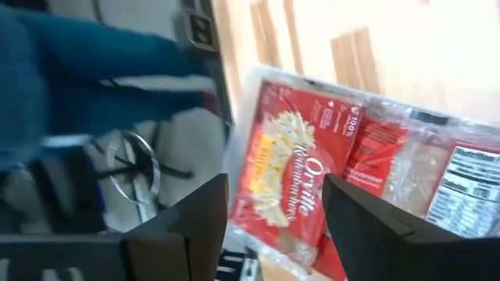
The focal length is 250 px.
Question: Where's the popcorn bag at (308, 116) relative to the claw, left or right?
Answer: right

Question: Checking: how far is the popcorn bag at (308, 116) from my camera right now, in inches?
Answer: 9.0

